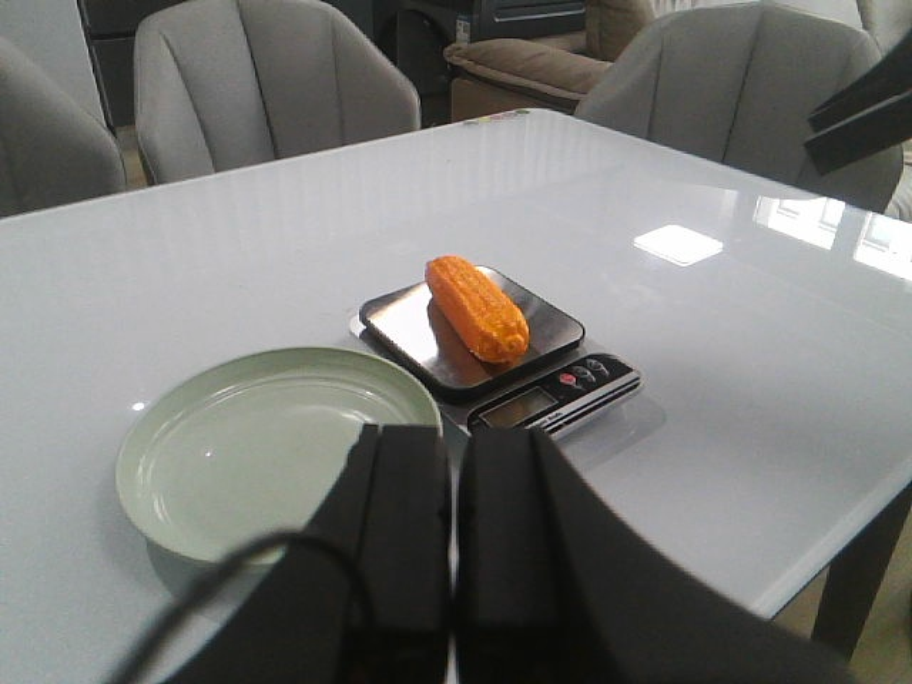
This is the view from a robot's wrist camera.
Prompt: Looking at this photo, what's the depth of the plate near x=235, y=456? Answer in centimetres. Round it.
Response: 46 centimetres

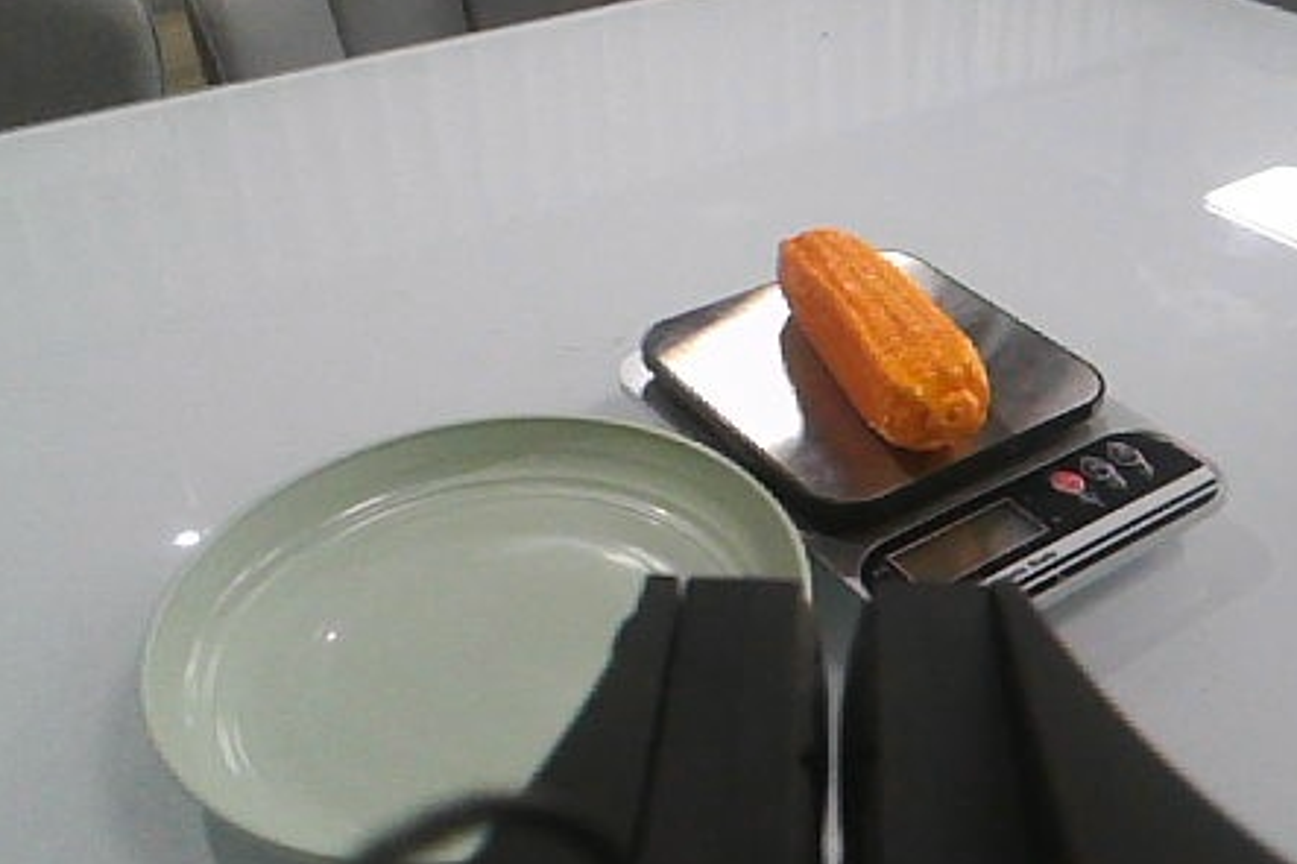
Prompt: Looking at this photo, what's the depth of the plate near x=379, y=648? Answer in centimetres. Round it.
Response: 45 centimetres

